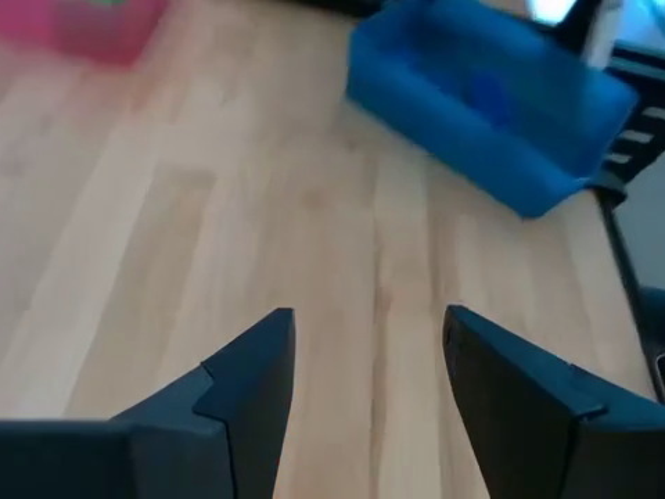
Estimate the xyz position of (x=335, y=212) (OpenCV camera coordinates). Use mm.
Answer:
(3, -31, 382)

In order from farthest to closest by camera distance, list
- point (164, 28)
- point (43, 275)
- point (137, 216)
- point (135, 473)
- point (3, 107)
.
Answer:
1. point (164, 28)
2. point (3, 107)
3. point (137, 216)
4. point (43, 275)
5. point (135, 473)

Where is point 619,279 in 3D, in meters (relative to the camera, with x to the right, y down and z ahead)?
(0.264, 0.027, 0.411)

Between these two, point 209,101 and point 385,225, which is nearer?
point 385,225

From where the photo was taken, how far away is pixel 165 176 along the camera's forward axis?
0.367 m

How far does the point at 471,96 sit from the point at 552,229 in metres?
0.168

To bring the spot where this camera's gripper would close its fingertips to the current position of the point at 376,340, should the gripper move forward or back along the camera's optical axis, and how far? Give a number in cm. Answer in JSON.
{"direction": "forward", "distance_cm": 21.6}

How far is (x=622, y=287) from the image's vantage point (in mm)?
405

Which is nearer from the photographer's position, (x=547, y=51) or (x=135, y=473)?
(x=135, y=473)

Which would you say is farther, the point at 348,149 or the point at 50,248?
the point at 348,149

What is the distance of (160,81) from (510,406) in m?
0.441

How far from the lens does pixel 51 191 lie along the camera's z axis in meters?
0.338

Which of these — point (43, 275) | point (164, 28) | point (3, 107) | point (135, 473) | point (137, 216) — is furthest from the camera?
point (164, 28)

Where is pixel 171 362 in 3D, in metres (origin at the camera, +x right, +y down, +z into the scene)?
(-0.105, 0.073, 0.288)

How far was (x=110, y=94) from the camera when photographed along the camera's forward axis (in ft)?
1.318

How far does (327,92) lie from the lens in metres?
0.464

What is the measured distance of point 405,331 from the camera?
335mm

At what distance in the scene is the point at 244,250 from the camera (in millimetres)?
345

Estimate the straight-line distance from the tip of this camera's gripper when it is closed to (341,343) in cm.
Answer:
21.5

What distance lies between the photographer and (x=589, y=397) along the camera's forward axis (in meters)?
0.063

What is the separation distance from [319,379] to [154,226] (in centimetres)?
16.9

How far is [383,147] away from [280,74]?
5.30 inches

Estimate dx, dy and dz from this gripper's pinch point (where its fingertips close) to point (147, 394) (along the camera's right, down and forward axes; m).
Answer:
(-0.124, 0.070, 0.165)

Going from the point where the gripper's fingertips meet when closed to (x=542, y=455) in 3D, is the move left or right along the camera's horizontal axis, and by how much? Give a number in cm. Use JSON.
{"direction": "right", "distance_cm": 2.2}

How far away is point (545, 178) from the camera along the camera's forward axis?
14.90 inches

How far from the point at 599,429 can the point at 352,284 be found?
0.962 feet

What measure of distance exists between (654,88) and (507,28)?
257mm
